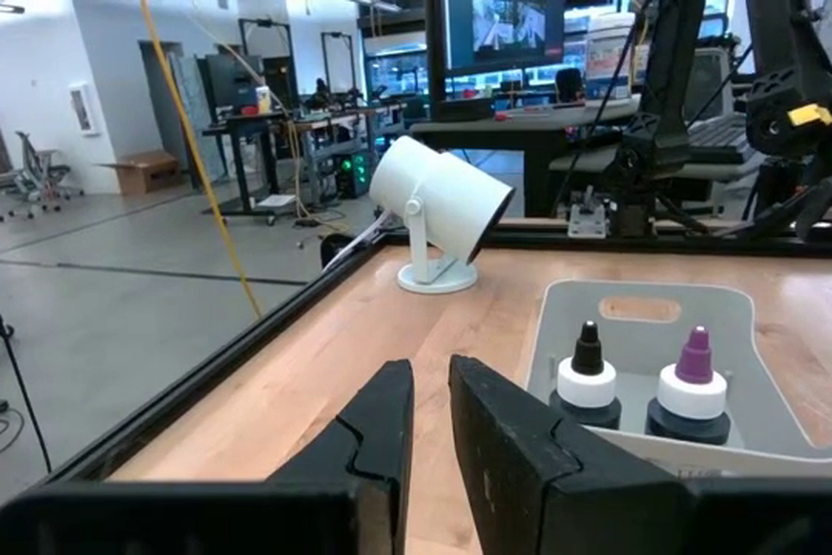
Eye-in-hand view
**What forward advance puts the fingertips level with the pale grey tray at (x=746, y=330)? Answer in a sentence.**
The fingertips would draw level with the pale grey tray at (x=746, y=330) after a forward move of 0.21 m.

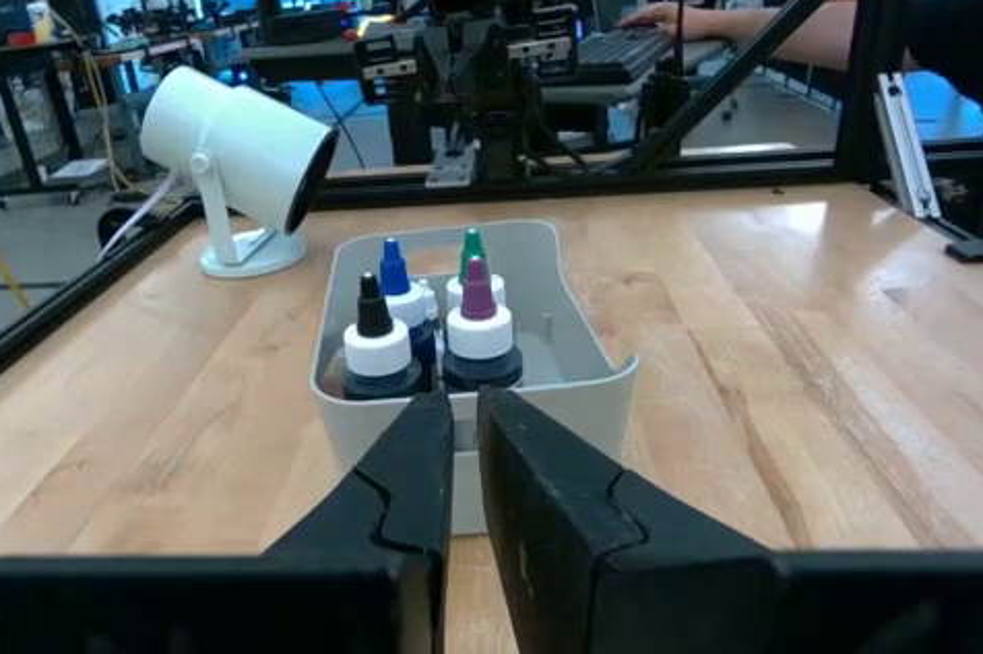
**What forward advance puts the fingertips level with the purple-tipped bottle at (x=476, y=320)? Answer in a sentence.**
The fingertips would draw level with the purple-tipped bottle at (x=476, y=320) after a forward move of 0.17 m.

